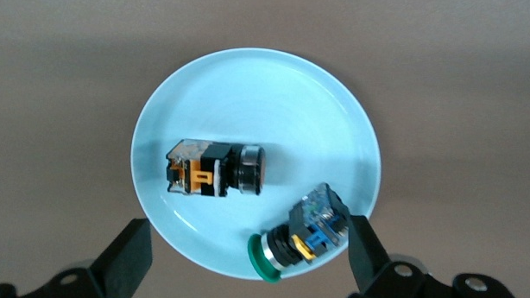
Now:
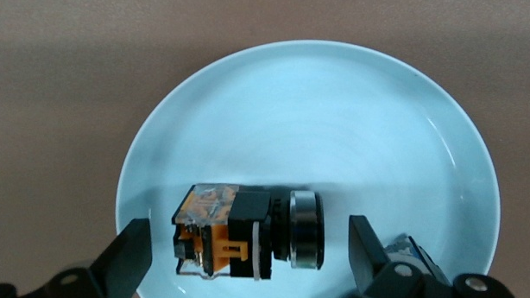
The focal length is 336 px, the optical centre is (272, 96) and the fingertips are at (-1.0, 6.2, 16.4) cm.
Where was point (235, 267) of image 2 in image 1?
[204, 189]
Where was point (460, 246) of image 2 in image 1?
[359, 192]
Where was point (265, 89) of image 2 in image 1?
[232, 78]
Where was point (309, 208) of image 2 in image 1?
[253, 156]
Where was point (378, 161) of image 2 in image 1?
[306, 130]
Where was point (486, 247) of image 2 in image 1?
[372, 195]
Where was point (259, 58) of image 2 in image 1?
[228, 57]
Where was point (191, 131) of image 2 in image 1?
[182, 104]
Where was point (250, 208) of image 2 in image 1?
[215, 152]
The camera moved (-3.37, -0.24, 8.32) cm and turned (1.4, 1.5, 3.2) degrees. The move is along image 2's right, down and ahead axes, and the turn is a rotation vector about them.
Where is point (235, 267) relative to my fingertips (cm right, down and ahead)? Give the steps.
Match in image 1: (204, 189)
Lens distortion: small
With the camera's turn undone = (204, 189) rotated by (-1.4, -1.5, -3.2) degrees = (200, 202)
Shift in y = 202 - 267 = -65 px
Pixels from centre = 202 - 96 = 106 px
Depth = (focal length * move down - pixels from centre * move ahead) / shift = (336 * (-0.24) - 106 * 8.32) / (-65) = (-80.64 - 881.92) / (-65) = -962.56 / (-65) = 14.8 cm
Right of the camera = (x - centre x) * depth / focal length = (235 - 272) * 14.8 / 336 = -1.6 cm
Down from the camera = (y - centre y) * depth / focal length = (267 - 96) * 14.8 / 336 = 7.5 cm
From the fingertips = (right, down, depth) - fingertips = (-1.6, 7.5, 14.8) - (-1.0, 6.2, 16.4) = (-0.6, 1.3, -1.6) cm
Between the fingers? maybe
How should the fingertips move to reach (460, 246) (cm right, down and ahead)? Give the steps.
Match in image 1: (359, 192)
Lens distortion: small
With the camera's turn undone = (359, 192) rotated by (-1.4, -1.5, -3.2) degrees = (356, 195)
Shift in x = 356 - 460 = -104 px
Pixels from centre = 356 - 272 = 84 px
Depth = (focal length * move right - pixels from centre * move ahead) / shift = (336 * (-3.37) - 84 * 8.32) / (-104) = (-1132.32 - 698.88) / (-104) = -1831.2 / (-104) = 17.6 cm
Right of the camera: about 10.0 cm
Down from the camera: about 7.9 cm
From the fingertips = (right, down, depth) - fingertips = (10.0, 7.9, 17.6) - (-1.0, 6.2, 16.4) = (11.0, 1.7, 1.2) cm
Between the fingers? no
